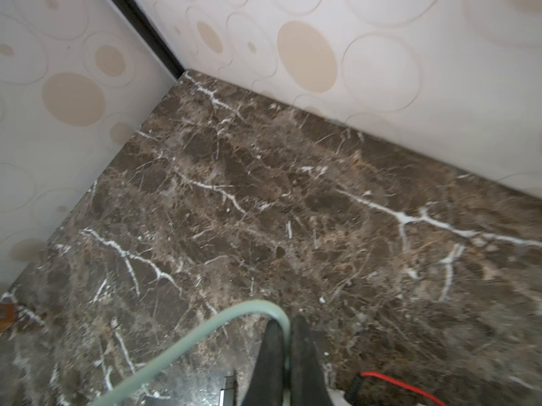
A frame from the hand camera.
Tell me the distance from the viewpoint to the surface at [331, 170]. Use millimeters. 359 mm
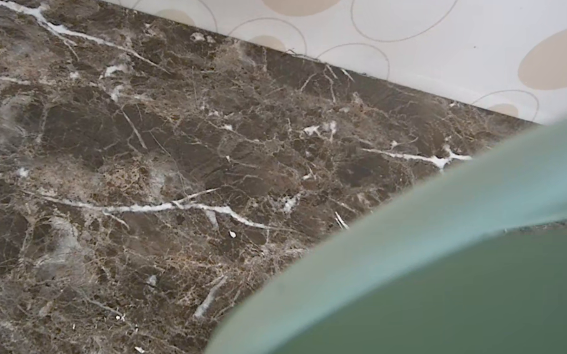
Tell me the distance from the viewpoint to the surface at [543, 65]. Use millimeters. 563 mm
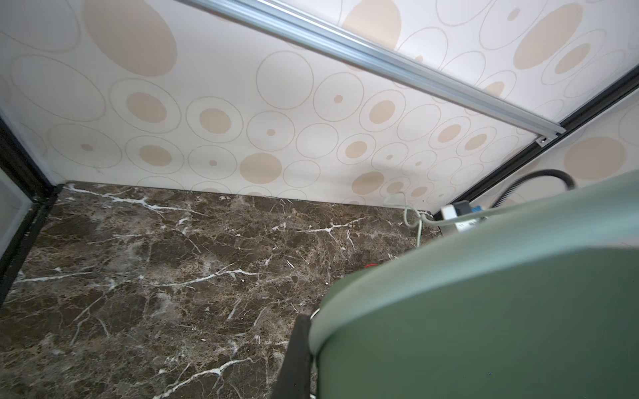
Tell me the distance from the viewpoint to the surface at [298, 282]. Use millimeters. 546 mm
